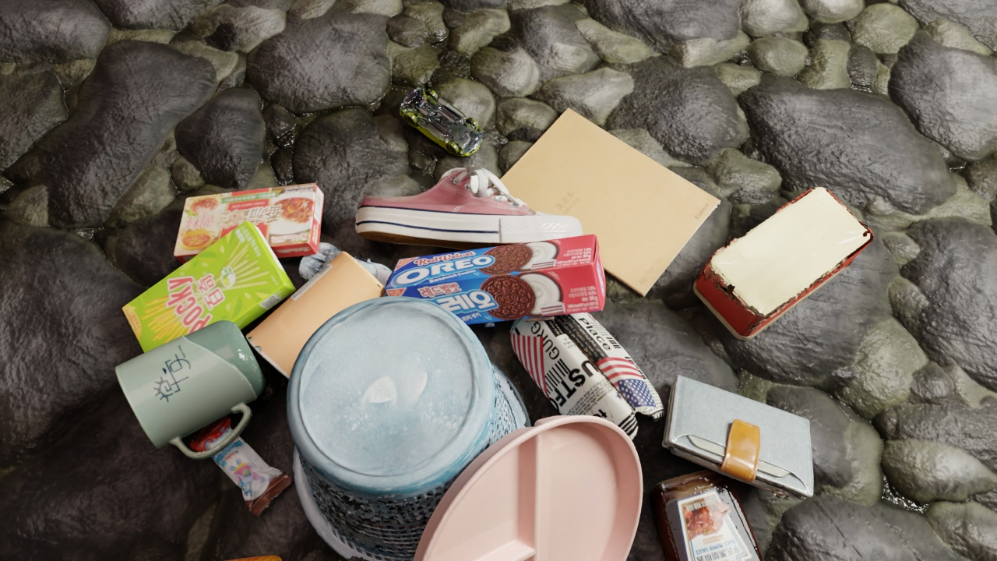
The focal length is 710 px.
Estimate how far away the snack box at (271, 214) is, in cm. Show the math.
Opposite edges: (179, 228), (322, 219)
Actual size ≈ 15.3 cm
Size in the image = √((322 − 179)² + (228 − 219)²) = 143 px
Distance = focal length × actual size ÷ size in the image = 710 × 15.3 ÷ 143 = 76.0 cm
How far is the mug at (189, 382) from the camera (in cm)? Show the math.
Opposite edges: (138, 422), (259, 365)
Actual size ≈ 12.1 cm
Size in the image = √((259 − 138)² + (422 − 365)²) = 134 px
Distance = focal length × actual size ÷ size in the image = 710 × 12.1 ÷ 134 = 64.1 cm
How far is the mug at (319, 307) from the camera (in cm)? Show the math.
Opposite edges: (264, 359), (366, 269)
Actual size ≈ 13.2 cm
Size in the image = √((366 − 264)² + (359 − 269)²) = 136 px
Distance = focal length × actual size ÷ size in the image = 710 × 13.2 ÷ 136 = 68.9 cm
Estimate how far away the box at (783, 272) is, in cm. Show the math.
Opposite edges: (711, 311), (848, 208)
Actual size ≈ 17.5 cm
Size in the image = √((848 − 711)² + (311 − 208)²) = 171 px
Distance = focal length × actual size ÷ size in the image = 710 × 17.5 ÷ 171 = 72.7 cm
